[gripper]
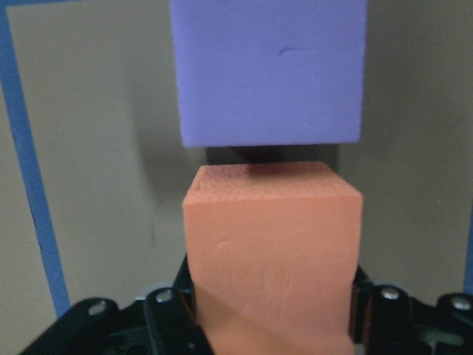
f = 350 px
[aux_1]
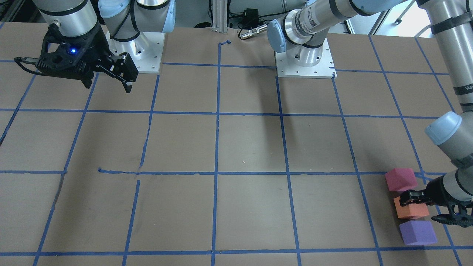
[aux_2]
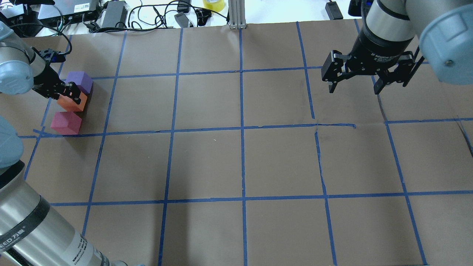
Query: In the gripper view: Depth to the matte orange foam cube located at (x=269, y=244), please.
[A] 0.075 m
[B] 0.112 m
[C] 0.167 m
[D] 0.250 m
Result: B
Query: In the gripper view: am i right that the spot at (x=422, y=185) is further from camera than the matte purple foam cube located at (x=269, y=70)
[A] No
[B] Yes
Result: B
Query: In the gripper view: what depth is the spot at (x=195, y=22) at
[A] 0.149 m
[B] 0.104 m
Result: B
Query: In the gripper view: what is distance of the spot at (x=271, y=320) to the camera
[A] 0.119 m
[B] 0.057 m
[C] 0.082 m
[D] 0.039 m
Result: A
